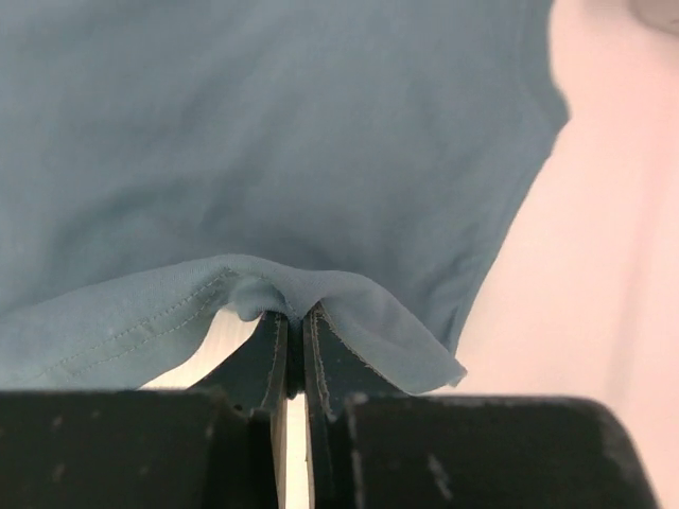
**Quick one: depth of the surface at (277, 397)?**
Around 7.2 cm.

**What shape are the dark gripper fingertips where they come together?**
Tapered, narrowing toward the tips

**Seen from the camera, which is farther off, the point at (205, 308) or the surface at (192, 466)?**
The point at (205, 308).

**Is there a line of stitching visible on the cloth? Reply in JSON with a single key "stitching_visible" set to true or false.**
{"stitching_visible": true}

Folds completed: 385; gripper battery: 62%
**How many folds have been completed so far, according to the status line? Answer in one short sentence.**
385 folds have been completed.

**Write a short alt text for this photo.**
Gripper pinching blue-grey fabric

